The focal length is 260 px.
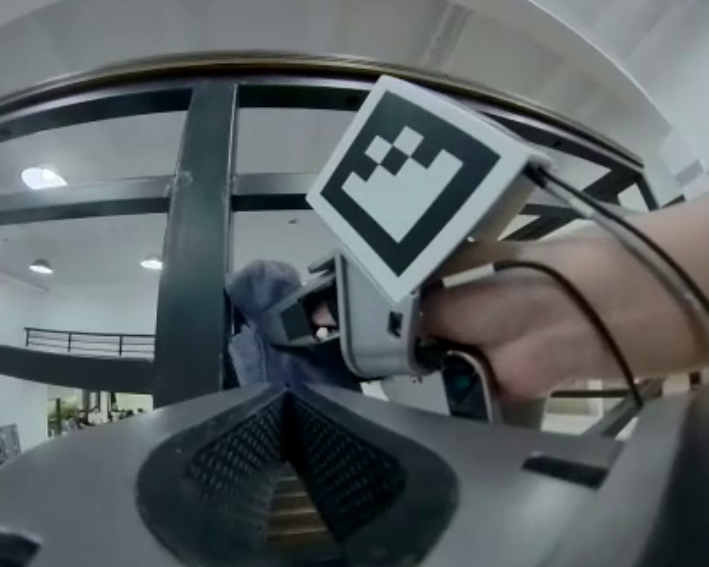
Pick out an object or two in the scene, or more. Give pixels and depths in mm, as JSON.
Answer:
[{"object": "wooden handrail", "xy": [245, 64], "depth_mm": 278}]

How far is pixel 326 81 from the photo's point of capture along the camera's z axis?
0.328 m

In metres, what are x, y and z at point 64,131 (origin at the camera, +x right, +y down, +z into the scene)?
(-4.072, -2.173, 1.966)

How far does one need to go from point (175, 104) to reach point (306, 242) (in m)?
6.778

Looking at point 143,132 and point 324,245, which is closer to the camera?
point 143,132

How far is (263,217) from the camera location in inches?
234.59

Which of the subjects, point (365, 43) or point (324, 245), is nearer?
point (365, 43)

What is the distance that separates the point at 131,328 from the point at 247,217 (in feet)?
13.460

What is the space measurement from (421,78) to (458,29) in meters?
3.231

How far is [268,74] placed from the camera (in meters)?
0.300

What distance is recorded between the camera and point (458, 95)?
42.2 centimetres

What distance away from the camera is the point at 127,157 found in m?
2.987

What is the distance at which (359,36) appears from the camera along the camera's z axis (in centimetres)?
232.1

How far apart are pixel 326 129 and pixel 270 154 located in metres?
1.047

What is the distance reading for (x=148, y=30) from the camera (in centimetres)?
148.0

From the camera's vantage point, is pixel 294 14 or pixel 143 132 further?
pixel 143 132

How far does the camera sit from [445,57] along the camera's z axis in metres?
2.527

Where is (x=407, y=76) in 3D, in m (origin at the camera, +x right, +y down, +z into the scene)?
(0.104, -0.330, 0.368)
